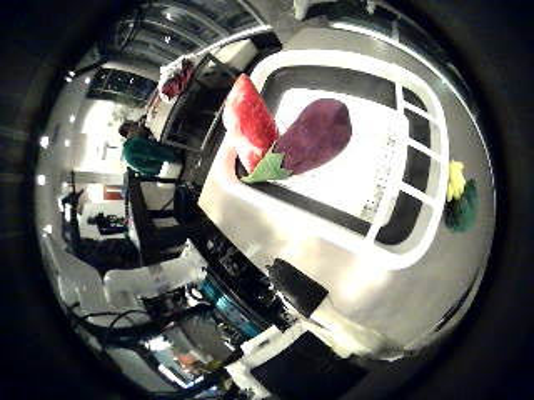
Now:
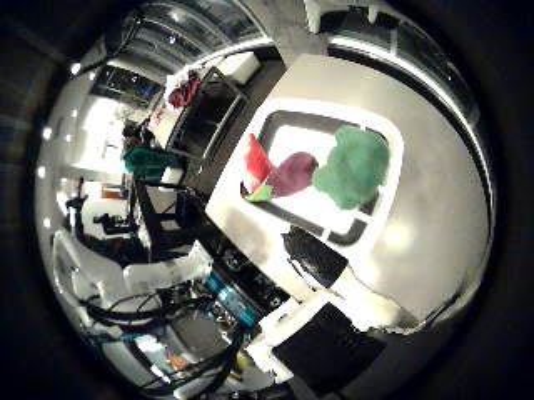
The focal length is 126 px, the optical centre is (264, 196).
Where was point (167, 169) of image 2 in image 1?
[165, 163]
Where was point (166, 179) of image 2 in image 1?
[164, 173]
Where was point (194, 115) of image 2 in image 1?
[191, 107]
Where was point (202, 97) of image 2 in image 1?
[199, 89]
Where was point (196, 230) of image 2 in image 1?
[194, 227]
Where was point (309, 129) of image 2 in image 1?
[324, 90]
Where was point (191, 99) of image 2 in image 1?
[185, 87]
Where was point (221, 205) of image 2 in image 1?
[215, 196]
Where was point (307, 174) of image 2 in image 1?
[341, 126]
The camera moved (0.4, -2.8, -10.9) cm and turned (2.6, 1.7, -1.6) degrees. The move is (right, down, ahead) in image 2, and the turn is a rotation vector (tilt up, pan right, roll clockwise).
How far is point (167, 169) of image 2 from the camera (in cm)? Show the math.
In image 1: (165, 163)
Lens distortion: too large to triangulate
Estimated depth ≈ 157.5 cm
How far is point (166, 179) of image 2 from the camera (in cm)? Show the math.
In image 1: (164, 173)
Lens distortion: too large to triangulate
Estimated depth ≈ 160.5 cm
